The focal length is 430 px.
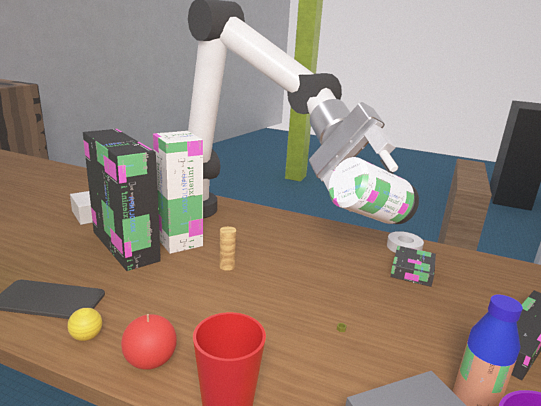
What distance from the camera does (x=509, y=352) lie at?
44.5 centimetres

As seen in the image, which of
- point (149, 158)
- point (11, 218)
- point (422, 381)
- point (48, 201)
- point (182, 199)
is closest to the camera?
point (422, 381)

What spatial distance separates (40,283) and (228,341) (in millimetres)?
374

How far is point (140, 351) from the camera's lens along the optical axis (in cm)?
50.7

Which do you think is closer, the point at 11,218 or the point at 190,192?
the point at 190,192

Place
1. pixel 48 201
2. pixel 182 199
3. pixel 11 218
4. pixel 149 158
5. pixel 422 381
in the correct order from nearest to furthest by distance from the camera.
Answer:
1. pixel 422 381
2. pixel 149 158
3. pixel 182 199
4. pixel 11 218
5. pixel 48 201

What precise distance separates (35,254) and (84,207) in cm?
14.3

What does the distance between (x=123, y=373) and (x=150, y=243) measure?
263 mm

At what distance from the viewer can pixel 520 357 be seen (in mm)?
552

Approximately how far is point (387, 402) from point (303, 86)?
1.769 ft

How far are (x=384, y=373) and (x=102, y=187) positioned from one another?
0.54 metres

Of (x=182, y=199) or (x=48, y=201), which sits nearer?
(x=182, y=199)

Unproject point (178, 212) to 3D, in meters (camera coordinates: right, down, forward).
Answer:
(-0.167, 0.018, 0.782)

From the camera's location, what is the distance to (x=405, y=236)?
89.1 cm

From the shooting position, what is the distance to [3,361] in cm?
56.4

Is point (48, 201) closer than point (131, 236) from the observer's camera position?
No

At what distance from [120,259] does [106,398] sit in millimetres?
291

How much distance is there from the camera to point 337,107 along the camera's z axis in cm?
72.5

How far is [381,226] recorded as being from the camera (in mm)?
2871

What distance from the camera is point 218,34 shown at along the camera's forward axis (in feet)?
2.54

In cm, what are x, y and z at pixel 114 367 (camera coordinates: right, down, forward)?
(-19.4, 20.5, 53.7)

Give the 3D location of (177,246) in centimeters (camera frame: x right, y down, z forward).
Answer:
(-17.4, 8.2, 80.7)

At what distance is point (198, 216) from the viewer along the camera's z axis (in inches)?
31.84
